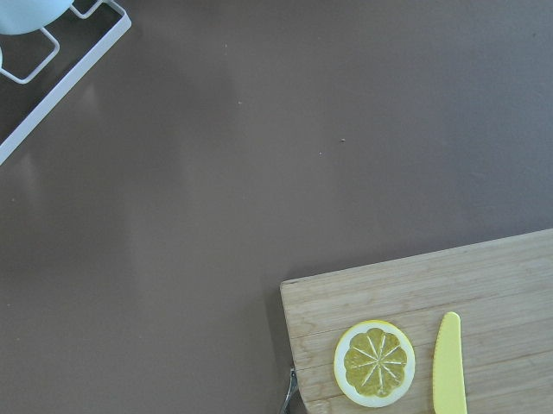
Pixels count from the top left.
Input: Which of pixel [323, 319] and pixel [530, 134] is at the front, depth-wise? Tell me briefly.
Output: Going with pixel [323, 319].
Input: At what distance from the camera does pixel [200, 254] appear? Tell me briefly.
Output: Roughly 31 cm.
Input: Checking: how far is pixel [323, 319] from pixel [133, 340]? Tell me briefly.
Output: Roughly 14 cm in a straight line.
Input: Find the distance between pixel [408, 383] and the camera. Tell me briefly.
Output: Approximately 28 cm.
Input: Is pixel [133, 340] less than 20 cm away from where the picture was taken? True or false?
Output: false
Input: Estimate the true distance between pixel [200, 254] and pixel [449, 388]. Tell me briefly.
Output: It's about 20 cm.
